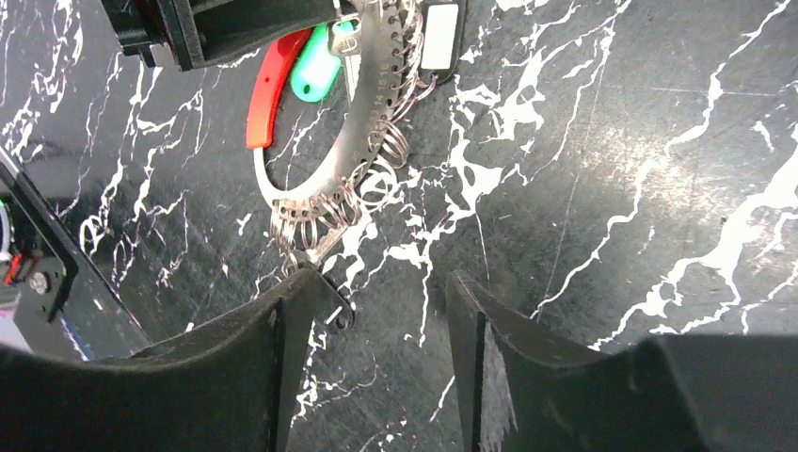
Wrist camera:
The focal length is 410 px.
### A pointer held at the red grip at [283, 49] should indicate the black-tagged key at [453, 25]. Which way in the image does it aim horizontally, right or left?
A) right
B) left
A

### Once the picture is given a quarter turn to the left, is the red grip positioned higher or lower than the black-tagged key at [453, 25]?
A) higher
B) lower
B

